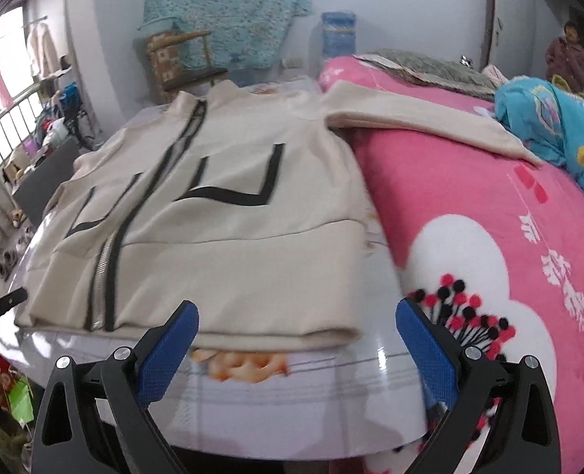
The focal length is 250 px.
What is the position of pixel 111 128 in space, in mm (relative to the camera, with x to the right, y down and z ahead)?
(-1375, -823, 1351)

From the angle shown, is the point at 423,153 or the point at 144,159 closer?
the point at 423,153

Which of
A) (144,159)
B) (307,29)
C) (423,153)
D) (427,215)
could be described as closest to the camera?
(427,215)

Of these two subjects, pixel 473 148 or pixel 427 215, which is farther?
pixel 473 148

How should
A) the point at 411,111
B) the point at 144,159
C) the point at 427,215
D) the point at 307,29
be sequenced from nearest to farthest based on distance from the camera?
the point at 427,215 < the point at 411,111 < the point at 144,159 < the point at 307,29

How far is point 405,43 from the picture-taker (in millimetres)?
1346

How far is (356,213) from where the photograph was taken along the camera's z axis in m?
0.190

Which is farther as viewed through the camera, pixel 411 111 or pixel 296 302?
pixel 411 111

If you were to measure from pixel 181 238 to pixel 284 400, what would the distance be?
6.83 inches

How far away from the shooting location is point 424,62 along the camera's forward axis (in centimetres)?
47.9

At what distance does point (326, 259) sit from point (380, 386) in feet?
0.318

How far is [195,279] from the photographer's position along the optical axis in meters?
0.198

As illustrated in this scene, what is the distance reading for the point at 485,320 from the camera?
0.127 metres

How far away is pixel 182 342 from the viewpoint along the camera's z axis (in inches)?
3.61

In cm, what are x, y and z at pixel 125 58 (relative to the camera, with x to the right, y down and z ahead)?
(-125.8, -133.7, 114.6)

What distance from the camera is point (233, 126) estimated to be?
40.2 centimetres

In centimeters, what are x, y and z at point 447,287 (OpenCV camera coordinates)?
(11.8, 3.9, 15.6)

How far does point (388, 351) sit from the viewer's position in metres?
0.140

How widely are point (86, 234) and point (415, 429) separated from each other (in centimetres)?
37.4

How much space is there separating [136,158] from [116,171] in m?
0.047

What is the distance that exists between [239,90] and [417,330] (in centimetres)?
57.0

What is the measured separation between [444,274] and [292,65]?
2.044 meters

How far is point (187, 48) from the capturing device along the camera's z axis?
141.3cm
